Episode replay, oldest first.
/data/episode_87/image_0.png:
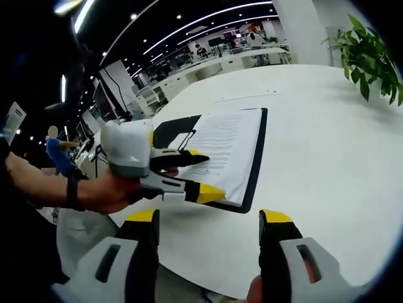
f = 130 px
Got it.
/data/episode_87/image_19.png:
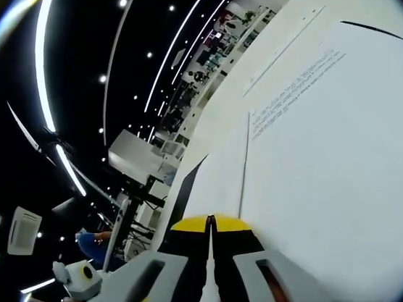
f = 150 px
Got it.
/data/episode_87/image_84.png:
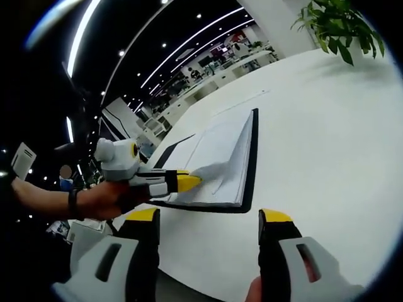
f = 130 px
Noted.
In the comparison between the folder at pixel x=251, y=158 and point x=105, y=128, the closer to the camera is the folder at pixel x=251, y=158.
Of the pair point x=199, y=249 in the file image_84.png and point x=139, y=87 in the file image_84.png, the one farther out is point x=139, y=87 in the file image_84.png.
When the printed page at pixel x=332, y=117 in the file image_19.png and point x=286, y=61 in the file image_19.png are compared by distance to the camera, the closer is the printed page at pixel x=332, y=117 in the file image_19.png.
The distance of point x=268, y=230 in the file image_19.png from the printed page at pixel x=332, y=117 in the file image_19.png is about 0.081 m.
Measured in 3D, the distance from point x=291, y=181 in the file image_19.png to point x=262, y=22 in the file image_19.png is 5.133 m.
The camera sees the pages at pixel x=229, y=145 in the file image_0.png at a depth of 0.299 m.
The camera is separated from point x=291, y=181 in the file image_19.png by 0.082 m.
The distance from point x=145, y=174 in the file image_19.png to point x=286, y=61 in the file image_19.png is 4.391 m.
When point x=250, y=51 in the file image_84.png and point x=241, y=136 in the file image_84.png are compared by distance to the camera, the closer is point x=241, y=136 in the file image_84.png.
